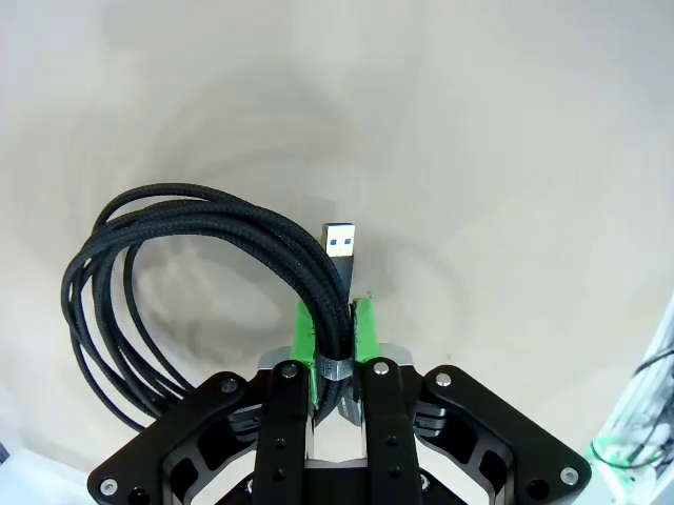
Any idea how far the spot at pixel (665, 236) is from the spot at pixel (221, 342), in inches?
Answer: Roughly 9.7 inches in a straight line.
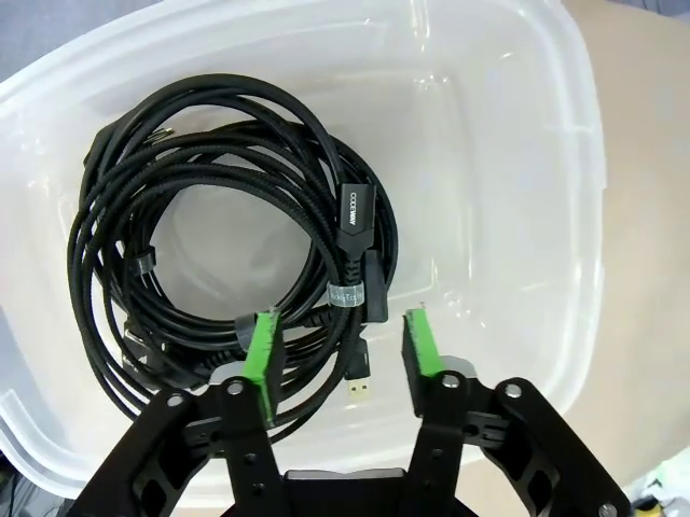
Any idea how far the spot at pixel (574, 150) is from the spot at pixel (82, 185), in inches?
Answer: Roughly 9.0 inches in a straight line.
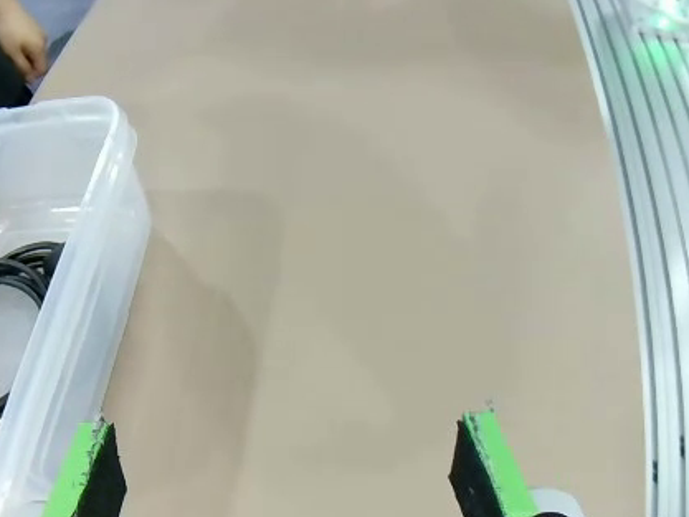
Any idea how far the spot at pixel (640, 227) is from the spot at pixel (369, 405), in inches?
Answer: Roughly 16.3 inches in a straight line.
